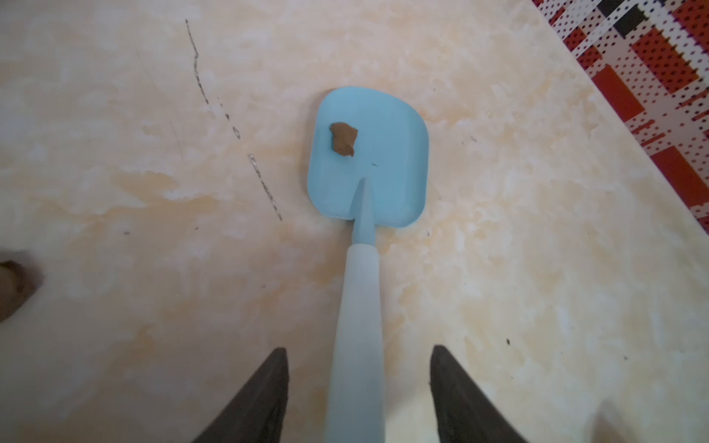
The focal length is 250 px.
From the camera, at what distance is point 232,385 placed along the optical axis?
11.1 cm

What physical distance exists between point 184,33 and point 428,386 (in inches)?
9.89

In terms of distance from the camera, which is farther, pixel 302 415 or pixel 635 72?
pixel 635 72

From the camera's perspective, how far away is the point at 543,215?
18.7 cm

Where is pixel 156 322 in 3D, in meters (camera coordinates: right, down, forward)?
(-0.091, 0.043, 0.111)

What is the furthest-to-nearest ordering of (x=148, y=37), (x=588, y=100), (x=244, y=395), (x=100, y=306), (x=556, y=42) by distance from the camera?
(x=556, y=42) > (x=588, y=100) > (x=148, y=37) > (x=100, y=306) > (x=244, y=395)

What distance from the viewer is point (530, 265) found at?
0.169m

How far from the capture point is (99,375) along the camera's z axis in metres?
0.101

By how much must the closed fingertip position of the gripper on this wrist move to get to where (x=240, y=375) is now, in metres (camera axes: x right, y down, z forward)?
(-0.053, 0.016, 0.017)

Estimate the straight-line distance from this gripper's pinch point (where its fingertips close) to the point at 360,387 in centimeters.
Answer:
1.3

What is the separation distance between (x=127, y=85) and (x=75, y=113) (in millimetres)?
29

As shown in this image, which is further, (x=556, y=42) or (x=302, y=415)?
(x=556, y=42)

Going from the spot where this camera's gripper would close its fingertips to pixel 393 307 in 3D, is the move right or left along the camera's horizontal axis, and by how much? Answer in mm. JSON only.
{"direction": "right", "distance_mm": 20}

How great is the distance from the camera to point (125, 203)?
0.406ft

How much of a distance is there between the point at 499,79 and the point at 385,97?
0.132m

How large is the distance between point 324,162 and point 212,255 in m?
0.077

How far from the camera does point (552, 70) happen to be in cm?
25.5

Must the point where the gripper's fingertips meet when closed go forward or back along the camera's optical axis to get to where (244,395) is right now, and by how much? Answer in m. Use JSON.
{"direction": "back", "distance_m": 0.026}

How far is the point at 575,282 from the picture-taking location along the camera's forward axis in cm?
17.4

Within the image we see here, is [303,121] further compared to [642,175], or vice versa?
[642,175]

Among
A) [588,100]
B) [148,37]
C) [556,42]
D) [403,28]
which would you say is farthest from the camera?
[556,42]

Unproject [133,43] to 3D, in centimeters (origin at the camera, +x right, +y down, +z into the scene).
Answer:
(-13.9, -10.1, 15.4)

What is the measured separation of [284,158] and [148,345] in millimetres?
108

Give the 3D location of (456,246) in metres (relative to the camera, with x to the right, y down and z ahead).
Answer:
(0.064, 0.017, 0.161)

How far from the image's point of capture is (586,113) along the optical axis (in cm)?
24.5

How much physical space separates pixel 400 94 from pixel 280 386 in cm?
18.9

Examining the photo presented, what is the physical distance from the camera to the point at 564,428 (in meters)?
0.139
